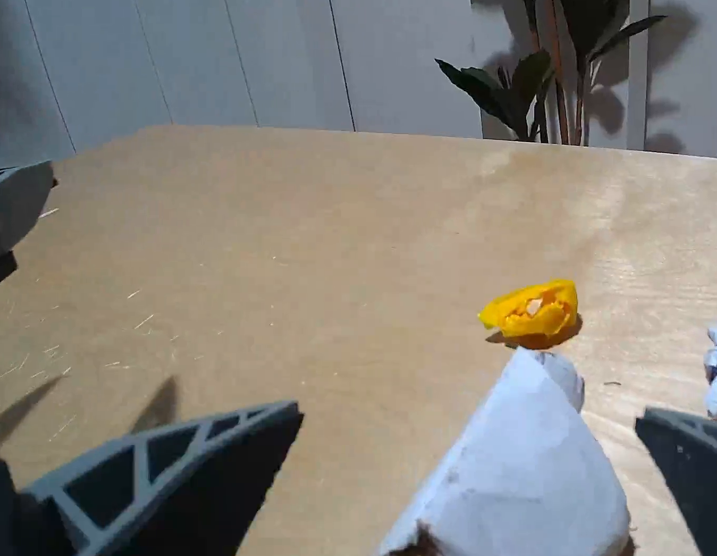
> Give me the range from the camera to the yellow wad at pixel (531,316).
approx. 0.243 meters
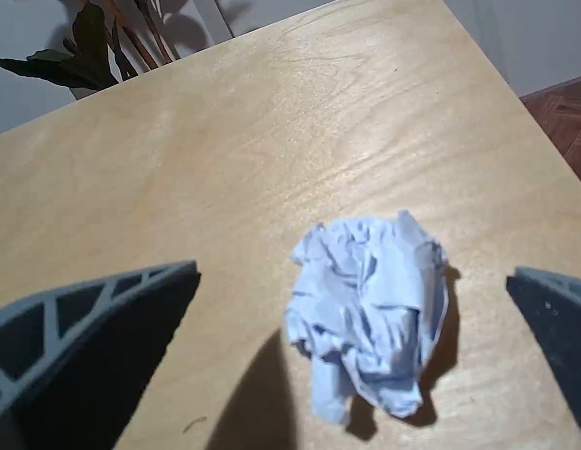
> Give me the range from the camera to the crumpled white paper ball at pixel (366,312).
approx. 0.114 meters
